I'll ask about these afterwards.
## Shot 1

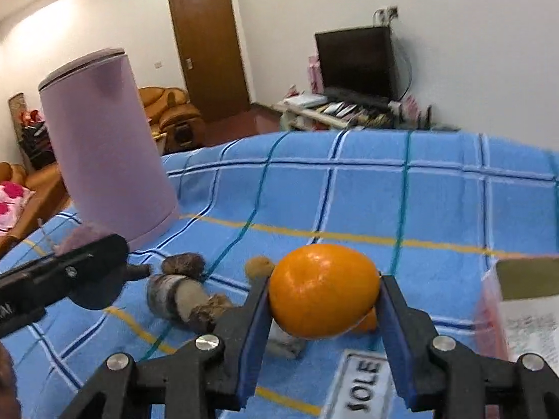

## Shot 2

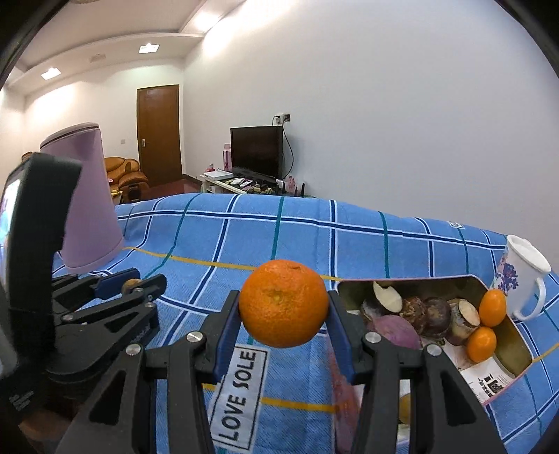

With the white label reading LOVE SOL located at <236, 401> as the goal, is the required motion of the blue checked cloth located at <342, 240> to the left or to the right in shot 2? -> left
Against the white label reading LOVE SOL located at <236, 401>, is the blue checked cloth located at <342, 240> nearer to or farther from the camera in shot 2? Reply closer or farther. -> farther
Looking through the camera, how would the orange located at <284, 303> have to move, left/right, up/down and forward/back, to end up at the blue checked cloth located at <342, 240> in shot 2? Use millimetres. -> 82 millimetres to the right, 28 millimetres up, 194 millimetres forward
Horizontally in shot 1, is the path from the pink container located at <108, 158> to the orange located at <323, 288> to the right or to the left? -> right
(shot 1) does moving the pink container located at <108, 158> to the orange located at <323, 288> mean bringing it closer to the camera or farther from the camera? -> closer
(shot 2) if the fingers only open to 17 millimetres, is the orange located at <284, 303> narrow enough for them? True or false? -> false
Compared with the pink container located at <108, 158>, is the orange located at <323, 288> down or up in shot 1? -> down
